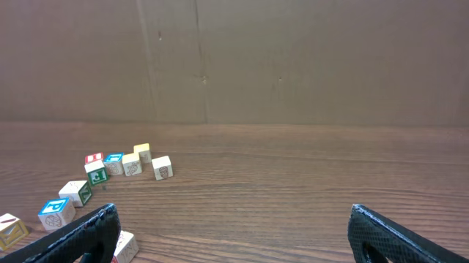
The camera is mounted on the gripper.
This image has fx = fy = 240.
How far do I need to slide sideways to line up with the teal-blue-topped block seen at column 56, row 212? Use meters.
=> The lateral move that lines the hand up with the teal-blue-topped block seen at column 56, row 212 is 0.246 meters left.
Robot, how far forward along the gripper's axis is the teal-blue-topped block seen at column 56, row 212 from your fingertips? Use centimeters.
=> Moving straight along its axis, the tool tip reaches the level of the teal-blue-topped block seen at column 56, row 212 after 17.7 centimeters.
